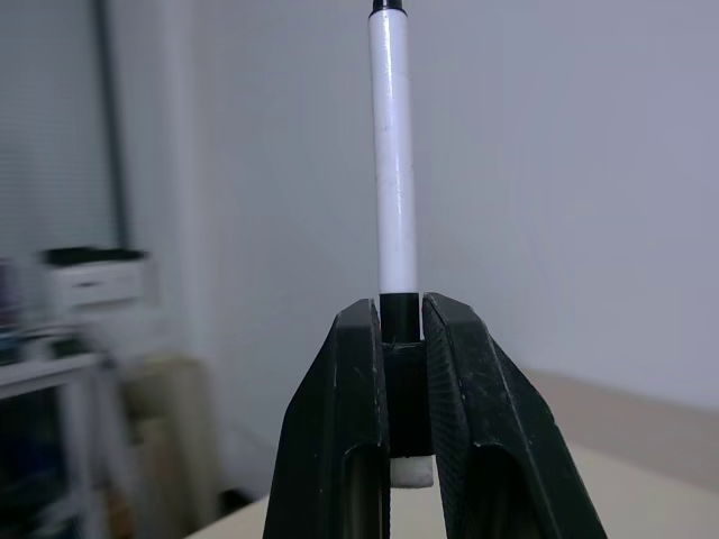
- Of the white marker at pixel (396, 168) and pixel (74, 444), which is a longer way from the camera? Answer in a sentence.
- Comparing how far the white marker at pixel (396, 168) and pixel (74, 444) are from the camera, the farther is pixel (74, 444).
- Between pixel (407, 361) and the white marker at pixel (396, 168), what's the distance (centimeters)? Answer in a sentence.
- Between pixel (407, 361) and the white marker at pixel (396, 168), the distance is 4.3 cm.
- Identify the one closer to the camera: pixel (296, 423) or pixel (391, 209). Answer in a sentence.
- Between pixel (296, 423) and pixel (391, 209), the one more in the foreground is pixel (296, 423).
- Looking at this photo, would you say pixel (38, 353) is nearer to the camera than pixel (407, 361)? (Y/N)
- N
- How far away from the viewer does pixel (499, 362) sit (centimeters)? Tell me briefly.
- Pixel (499, 362) sits 7.1 cm from the camera.
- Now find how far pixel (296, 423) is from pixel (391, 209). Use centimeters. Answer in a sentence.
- In the real scene, pixel (391, 209) and pixel (296, 423) are separated by 5.4 cm, point to point.
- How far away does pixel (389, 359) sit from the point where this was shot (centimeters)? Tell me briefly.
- The z-distance from the camera to pixel (389, 359) is 8.6 cm.
